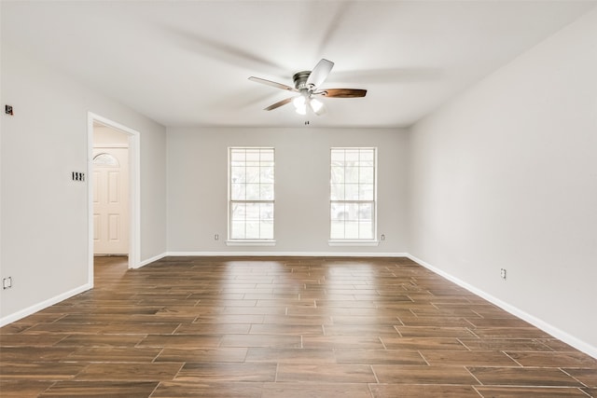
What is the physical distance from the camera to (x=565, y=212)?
7.21 ft

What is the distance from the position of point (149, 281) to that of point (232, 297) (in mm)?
1393

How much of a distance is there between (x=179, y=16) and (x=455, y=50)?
7.79ft

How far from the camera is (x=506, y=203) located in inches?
111

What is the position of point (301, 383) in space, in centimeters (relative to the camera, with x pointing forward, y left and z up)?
(168, -2, -110)

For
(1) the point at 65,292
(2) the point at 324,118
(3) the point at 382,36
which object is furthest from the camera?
(2) the point at 324,118

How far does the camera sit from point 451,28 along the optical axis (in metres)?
2.24

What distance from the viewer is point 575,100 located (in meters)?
2.13

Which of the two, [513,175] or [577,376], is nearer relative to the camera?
[577,376]

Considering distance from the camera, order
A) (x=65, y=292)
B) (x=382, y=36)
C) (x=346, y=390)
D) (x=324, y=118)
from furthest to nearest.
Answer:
(x=324, y=118), (x=65, y=292), (x=382, y=36), (x=346, y=390)

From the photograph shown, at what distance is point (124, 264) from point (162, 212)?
1.09 metres

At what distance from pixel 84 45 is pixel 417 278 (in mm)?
4592

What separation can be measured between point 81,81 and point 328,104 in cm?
305

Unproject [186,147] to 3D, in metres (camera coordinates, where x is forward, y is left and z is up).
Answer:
(5.48, 2.19, 1.00)

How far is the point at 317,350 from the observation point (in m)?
2.04

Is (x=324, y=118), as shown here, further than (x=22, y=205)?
Yes

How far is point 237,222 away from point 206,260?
948mm

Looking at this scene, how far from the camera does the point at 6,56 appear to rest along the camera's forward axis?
2467 mm

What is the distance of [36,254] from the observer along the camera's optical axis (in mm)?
2738

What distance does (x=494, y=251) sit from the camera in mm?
3006

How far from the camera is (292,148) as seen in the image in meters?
5.46

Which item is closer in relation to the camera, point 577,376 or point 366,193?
point 577,376

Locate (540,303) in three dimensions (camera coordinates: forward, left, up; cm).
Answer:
(242, -208, -90)
